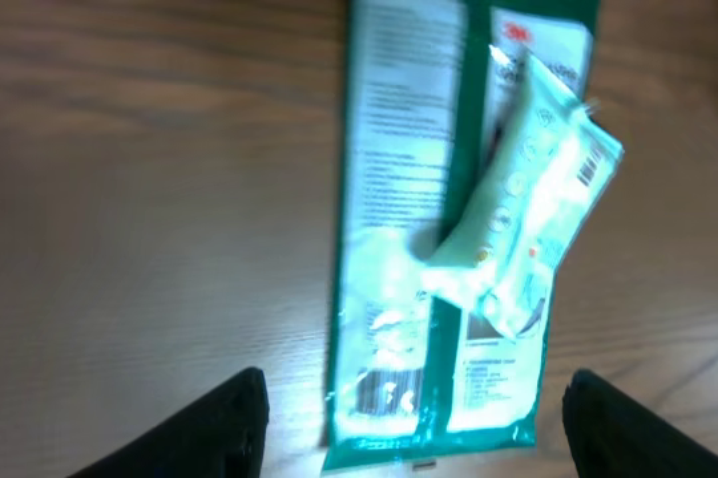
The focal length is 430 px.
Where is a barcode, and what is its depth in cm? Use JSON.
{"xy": [390, 387], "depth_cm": 24.4}
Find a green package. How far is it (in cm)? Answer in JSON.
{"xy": [431, 372], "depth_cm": 24.9}
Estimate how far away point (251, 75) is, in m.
0.21
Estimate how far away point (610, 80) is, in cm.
26.3
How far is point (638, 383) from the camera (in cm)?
31.8
